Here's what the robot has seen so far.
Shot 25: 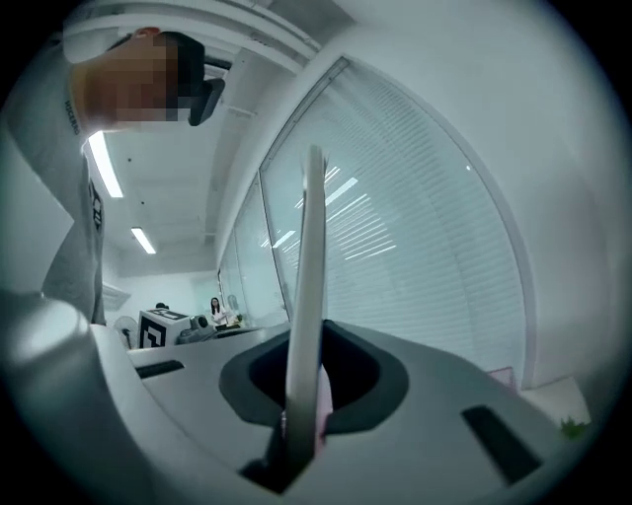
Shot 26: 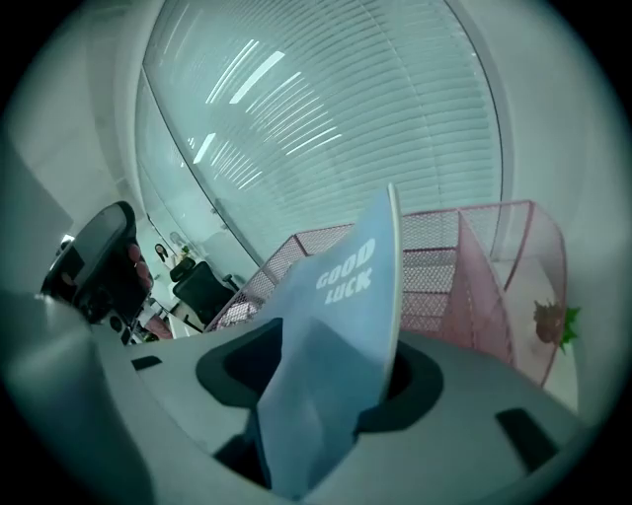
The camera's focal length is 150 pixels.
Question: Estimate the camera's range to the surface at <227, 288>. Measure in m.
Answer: 1.449

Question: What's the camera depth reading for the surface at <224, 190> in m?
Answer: 0.599

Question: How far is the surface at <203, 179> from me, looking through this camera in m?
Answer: 0.600

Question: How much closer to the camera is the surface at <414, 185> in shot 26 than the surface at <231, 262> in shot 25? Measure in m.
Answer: 1.893

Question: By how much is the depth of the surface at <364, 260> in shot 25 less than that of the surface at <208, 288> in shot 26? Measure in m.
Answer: 0.754

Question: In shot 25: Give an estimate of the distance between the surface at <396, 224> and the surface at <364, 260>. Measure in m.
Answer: 0.171

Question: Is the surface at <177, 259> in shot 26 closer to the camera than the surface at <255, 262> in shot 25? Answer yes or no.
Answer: no

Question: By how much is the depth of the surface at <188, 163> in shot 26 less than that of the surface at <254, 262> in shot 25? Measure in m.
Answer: 0.792

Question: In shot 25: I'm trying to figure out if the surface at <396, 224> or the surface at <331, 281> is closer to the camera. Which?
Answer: surface at <396, 224>

